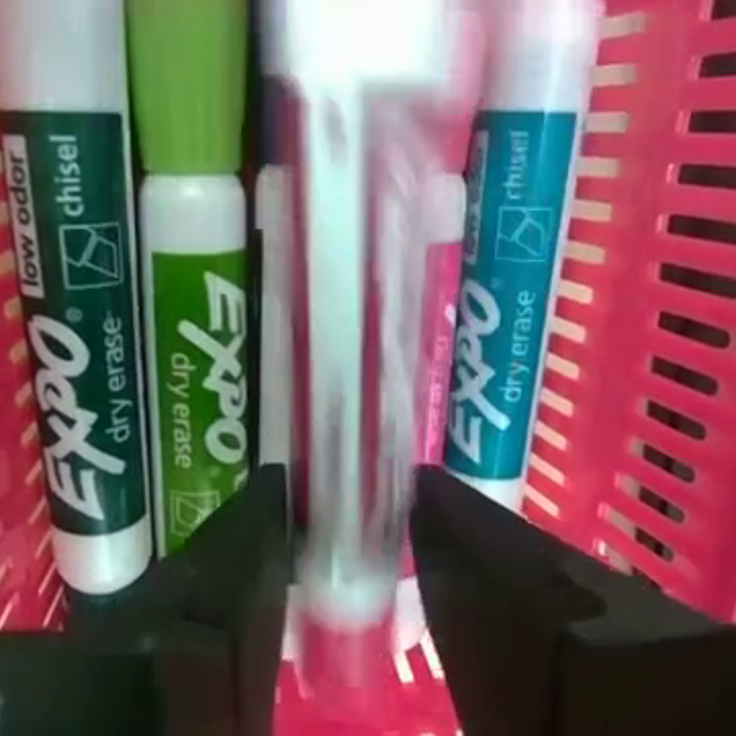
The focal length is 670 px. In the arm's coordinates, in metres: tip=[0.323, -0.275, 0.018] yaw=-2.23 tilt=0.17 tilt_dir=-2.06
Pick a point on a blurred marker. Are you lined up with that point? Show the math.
Blurred marker: at (348, 369)
Going straight down, the gripper lands at: (348, 484)
Error right in the image ≈ -0.002 m
Error up in the image ≈ 0.022 m
Image right, in the arm's axes = (cos(yaw), sin(yaw)) = (cos(-2.23), sin(-2.23)) = (-0.612, -0.790)
Image up, in the arm's axes = (-sin(yaw), cos(yaw)) = (0.790, -0.612)
Move = error right × image right + error up × image up = -0.002 × (-0.612, -0.790) + 0.022 × (0.790, -0.612) = (0.019, -0.012) m
Goal = tip + move = (0.323, -0.275) + (0.019, -0.012) = (0.342, -0.287) m
Distance to move = √(0.019² + (-0.012)²) = 0.022 m
Lined up (within 0.02 m)? 0.022 ≥ 0.02, so no
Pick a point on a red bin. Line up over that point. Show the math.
Red bin: at (651, 307)
Going straight down, the gripper lands at: (348, 484)
Error right in the image ≈ 0.047 m
Error up in the image ≈ 0.029 m
Image right, in the arm's axes = (cos(yaw), sin(yaw)) = (cos(-2.23), sin(-2.23)) = (-0.612, -0.790)
Image up, in the arm's axes = (-sin(yaw), cos(yaw)) = (0.790, -0.612)
Move = error right × image right + error up × image up = 0.047 × (-0.612, -0.790) + 0.029 × (0.790, -0.612) = (-0.006, -0.055) m
Goal = tip + move = (0.323, -0.275) + (-0.006, -0.055) = (0.317, -0.330) m
Distance to move = √((-0.006)² + (-0.055)²) = 0.055 m
Already lined up (within 0.02 m)? 0.055 ≥ 0.02, so no
